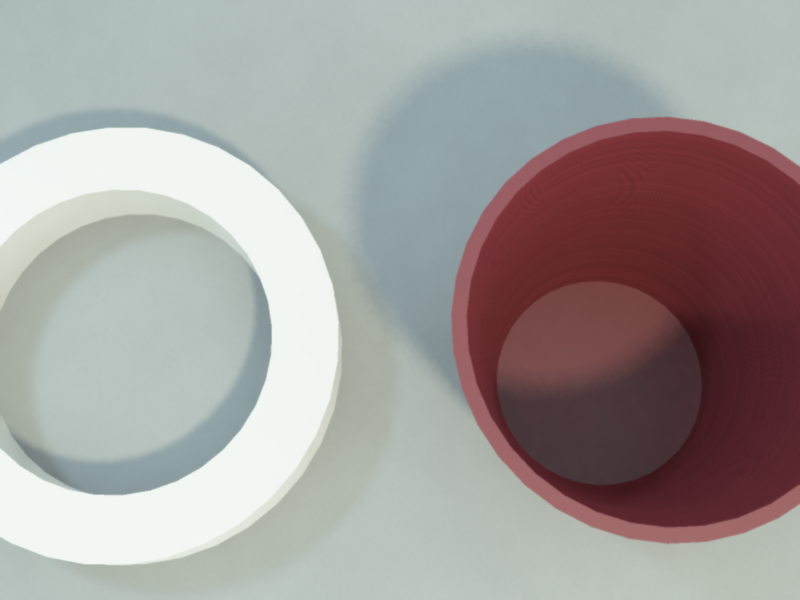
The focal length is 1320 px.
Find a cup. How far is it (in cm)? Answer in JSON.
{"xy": [641, 329], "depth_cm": 34.3}
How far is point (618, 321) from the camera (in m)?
0.344
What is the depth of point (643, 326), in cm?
34.4
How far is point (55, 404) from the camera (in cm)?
34.3
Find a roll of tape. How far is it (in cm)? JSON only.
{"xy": [299, 365], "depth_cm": 32.1}
